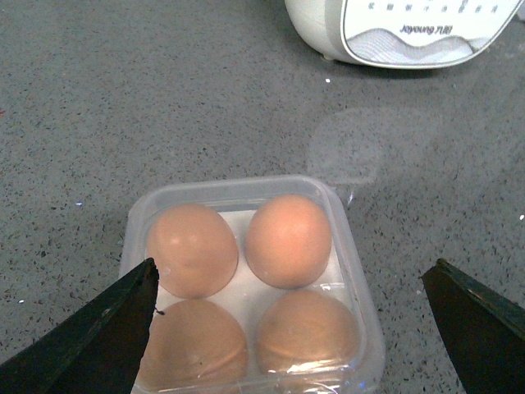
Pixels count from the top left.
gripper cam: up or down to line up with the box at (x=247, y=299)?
down
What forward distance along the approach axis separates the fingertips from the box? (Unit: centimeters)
2.7 cm
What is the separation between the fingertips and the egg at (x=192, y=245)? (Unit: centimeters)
4.9 cm
